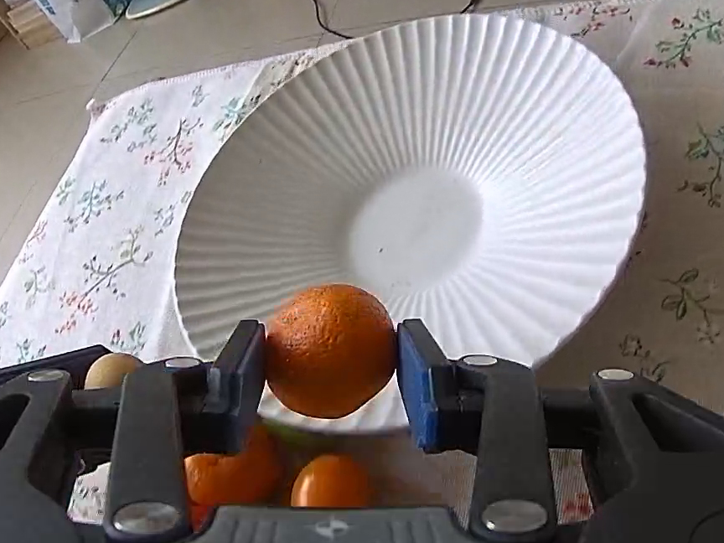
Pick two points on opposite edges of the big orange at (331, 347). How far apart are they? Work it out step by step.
Actual size ≈ 3.0 cm
Endpoints: (331, 285), (331, 417)
Size in the image = 417 - 285 = 132 px
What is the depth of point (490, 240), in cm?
24.6
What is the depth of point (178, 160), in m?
0.399
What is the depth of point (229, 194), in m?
0.299
